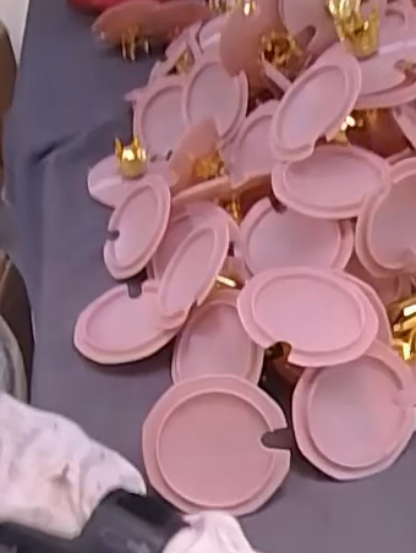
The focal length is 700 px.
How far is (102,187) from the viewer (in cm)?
61.7

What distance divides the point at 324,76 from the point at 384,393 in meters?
0.21

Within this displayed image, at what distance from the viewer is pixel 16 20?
237.5cm

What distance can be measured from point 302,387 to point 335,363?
0.069ft

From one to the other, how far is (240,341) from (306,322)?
0.06m

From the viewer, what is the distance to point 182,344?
0.44 metres

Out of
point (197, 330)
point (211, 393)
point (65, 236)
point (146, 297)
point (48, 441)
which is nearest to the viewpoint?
point (48, 441)

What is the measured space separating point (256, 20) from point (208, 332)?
273mm

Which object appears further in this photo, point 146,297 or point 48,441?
point 146,297

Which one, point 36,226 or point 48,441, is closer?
point 48,441

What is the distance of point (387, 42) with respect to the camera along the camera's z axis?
0.53 metres

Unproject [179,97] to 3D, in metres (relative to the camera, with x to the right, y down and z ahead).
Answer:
(-0.026, -0.156, 0.621)

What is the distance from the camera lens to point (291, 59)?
55.6 centimetres

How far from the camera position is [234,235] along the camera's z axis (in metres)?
0.47

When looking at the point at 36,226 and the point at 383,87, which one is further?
the point at 36,226

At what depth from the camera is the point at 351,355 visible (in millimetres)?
374

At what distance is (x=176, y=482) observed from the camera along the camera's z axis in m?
0.37

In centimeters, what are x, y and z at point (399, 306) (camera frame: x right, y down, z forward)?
(11.9, 1.9, 44.7)

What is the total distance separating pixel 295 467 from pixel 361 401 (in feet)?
0.17

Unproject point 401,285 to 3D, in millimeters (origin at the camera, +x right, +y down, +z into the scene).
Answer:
(126, 6, 467)

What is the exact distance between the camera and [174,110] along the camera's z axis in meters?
0.64

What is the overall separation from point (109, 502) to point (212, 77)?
1.284ft

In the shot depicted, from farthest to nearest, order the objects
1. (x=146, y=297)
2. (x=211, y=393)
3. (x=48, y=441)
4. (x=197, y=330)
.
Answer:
(x=146, y=297) > (x=197, y=330) > (x=211, y=393) > (x=48, y=441)
